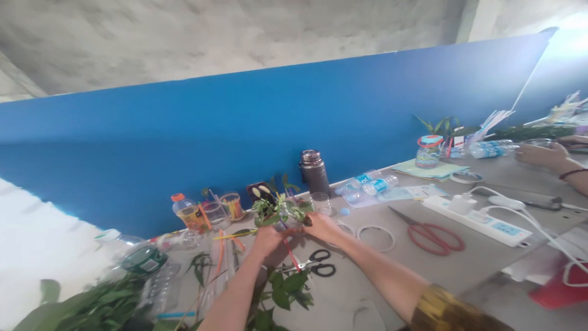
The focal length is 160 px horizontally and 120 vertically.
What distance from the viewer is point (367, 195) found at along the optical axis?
1.935 ft

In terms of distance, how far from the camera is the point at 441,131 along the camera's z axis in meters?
0.700

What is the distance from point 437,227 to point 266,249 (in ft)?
1.490

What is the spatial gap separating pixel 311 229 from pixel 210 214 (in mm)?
382

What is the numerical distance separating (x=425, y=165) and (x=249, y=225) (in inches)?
32.68

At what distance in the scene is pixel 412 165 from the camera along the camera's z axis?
73.9cm

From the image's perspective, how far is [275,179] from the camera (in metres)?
0.583

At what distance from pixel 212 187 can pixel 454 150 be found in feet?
3.663

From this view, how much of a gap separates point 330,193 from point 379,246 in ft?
0.912

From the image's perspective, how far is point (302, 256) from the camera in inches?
15.53

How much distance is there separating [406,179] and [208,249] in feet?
2.561

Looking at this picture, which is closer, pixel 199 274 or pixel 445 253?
pixel 445 253

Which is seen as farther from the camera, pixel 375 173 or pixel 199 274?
pixel 375 173

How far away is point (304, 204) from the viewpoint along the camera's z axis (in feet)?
2.014

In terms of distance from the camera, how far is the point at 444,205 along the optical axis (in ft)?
1.442

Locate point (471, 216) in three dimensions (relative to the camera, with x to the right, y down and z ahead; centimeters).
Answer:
(45.6, 17.4, 38.2)

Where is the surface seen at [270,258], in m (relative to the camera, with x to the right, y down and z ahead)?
(-0.063, 0.328, 0.409)

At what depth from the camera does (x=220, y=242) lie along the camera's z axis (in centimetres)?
50.1

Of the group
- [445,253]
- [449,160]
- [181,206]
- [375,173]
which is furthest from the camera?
[449,160]

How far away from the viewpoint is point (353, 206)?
0.545m

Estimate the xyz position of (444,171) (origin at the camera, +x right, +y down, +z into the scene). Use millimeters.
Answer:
(629, 34, 630)

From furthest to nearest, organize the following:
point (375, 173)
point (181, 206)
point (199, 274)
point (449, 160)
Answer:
point (449, 160) > point (375, 173) > point (181, 206) > point (199, 274)
